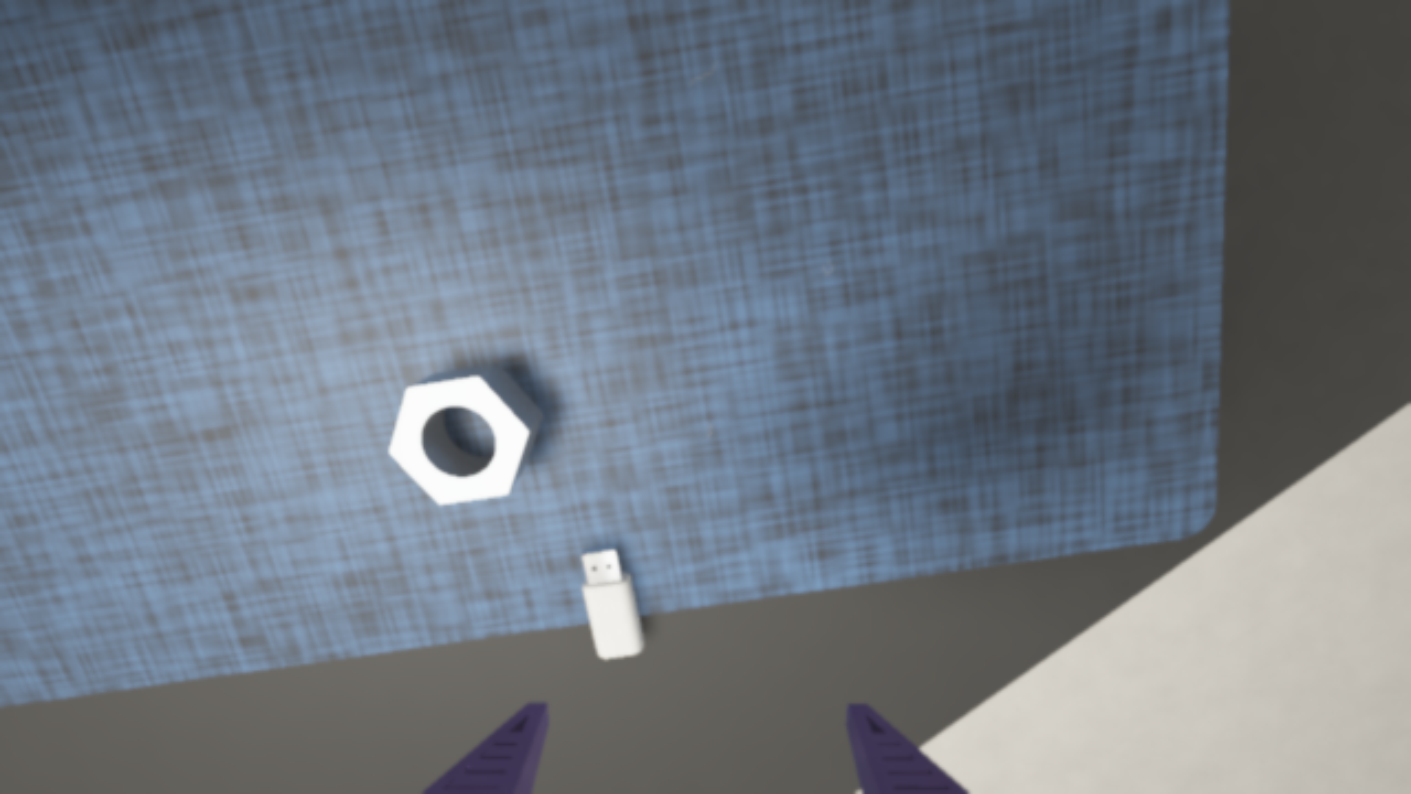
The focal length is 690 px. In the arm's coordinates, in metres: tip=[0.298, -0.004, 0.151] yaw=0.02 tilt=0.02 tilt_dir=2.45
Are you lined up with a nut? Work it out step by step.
Nut: pixel (437, 448)
Where the gripper would land: (702, 518)
Offset right in the image ≈ -0.086 m
Offset up in the image ≈ 0.029 m
Image right, in the arm's axes = (cos(yaw), sin(yaw)) = (cos(0.02), sin(0.02)) = (1.000, 0.020)
Image up, in the arm's axes = (-sin(yaw), cos(yaw)) = (-0.020, 1.000)
Move = offset right × image right + offset up × image up = -0.086 × (1.000, 0.020) + 0.029 × (-0.020, 1.000) = (-0.087, 0.027) m
Target = tip + move = (0.298, -0.004) + (-0.087, 0.027) = (0.211, 0.023) m
Distance to move = √((-0.087)² + 0.027²) = 0.091 m
Lined up (within 0.02 m)? 0.091 ≥ 0.02, so no
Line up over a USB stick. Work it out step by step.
USB stick: pixel (611, 603)
Where the gripper would land: (702, 518)
Offset right in the image ≈ -0.032 m
Offset up in the image ≈ -0.028 m
Image right, in the arm's axes = (cos(yaw), sin(yaw)) = (cos(0.02), sin(0.02)) = (1.000, 0.020)
Image up, in the arm's axes = (-sin(yaw), cos(yaw)) = (-0.020, 1.000)
Move = offset right × image right + offset up × image up = -0.032 × (1.000, 0.020) + (-0.028) × (-0.020, 1.000) = (-0.031, -0.029) m
Target = tip + move = (0.298, -0.004) + (-0.031, -0.029) = (0.267, -0.033) m
Distance to move = √((-0.031)² + (-0.029)²) = 0.042 m
Lined up before moving (within 0.02 m)? 0.042 ≥ 0.02, so no
